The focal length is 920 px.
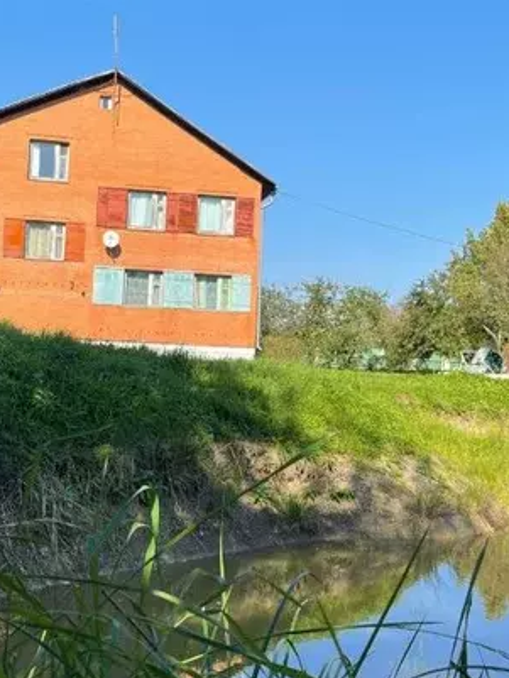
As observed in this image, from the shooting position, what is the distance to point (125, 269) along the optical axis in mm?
23325

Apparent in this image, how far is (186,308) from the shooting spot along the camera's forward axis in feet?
76.4

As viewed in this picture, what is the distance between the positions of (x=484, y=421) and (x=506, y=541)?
613 centimetres

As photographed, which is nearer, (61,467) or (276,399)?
(61,467)

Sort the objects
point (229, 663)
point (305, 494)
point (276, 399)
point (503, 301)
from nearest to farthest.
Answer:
point (229, 663) → point (305, 494) → point (276, 399) → point (503, 301)

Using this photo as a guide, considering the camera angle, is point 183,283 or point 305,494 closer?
point 305,494

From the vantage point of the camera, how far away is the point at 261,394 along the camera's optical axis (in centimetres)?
930

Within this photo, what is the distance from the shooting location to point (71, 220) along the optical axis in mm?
22760

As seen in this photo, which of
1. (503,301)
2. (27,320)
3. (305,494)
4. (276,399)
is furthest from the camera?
(503,301)

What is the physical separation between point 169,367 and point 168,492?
8.48 ft

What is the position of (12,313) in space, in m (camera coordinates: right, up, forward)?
(-5.87, 0.62, 22.27)

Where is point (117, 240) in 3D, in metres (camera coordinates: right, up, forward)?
(-3.43, 2.45, 22.97)

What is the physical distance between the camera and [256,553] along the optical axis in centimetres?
689

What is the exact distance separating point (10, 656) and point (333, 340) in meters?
26.7

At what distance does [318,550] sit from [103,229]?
16.9 metres

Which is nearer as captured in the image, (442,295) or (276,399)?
(276,399)

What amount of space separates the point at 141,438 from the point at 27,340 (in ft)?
5.91

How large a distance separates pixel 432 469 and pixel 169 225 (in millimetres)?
15143

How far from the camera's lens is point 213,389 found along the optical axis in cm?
876

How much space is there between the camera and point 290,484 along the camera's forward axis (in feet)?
26.1

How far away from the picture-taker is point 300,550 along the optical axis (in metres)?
7.13

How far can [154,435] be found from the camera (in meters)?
7.15

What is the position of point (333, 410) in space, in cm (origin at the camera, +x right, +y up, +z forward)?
(86, -77, 1005)
